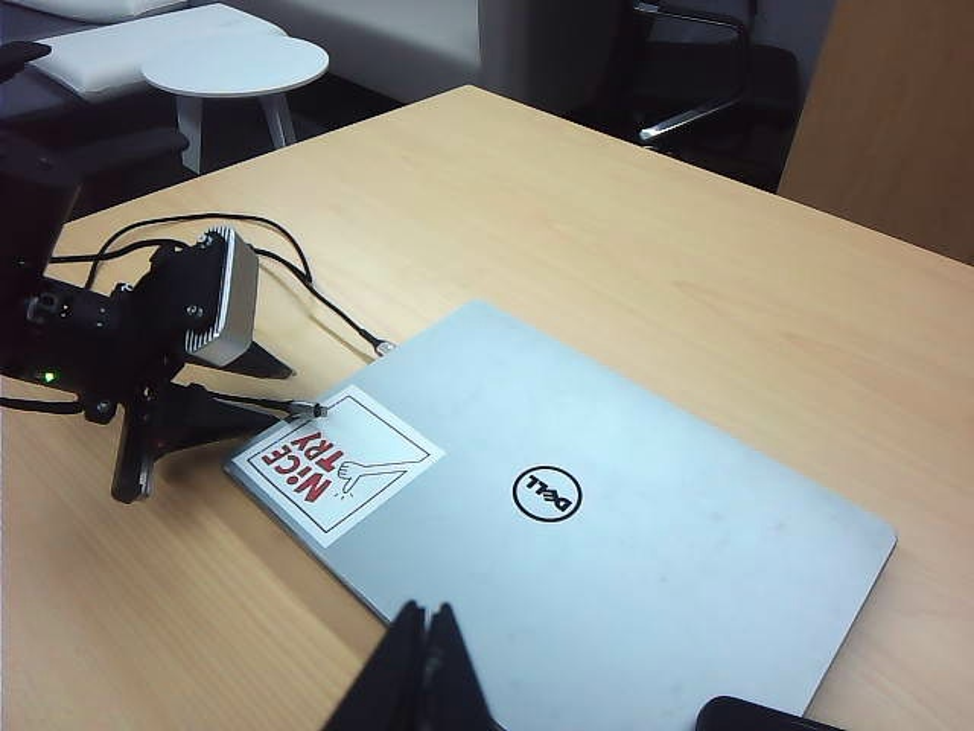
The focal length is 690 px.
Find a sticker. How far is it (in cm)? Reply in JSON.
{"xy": [337, 465], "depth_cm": 41.3}
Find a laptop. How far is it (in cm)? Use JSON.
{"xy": [633, 567], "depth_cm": 36.6}
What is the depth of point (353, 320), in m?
0.55
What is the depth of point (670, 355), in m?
0.53
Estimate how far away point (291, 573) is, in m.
0.38
